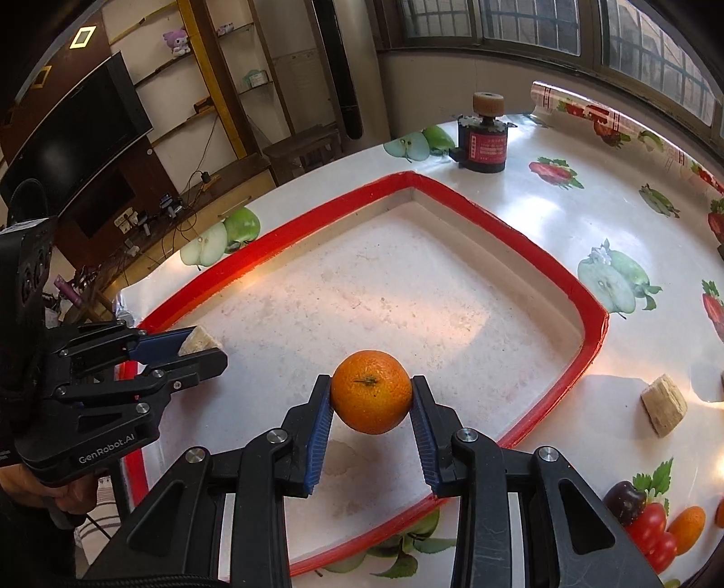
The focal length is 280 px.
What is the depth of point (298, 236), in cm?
21.6
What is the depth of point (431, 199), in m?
0.223
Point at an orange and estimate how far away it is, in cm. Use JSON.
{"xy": [372, 391], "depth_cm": 10.1}
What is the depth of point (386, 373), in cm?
10.5
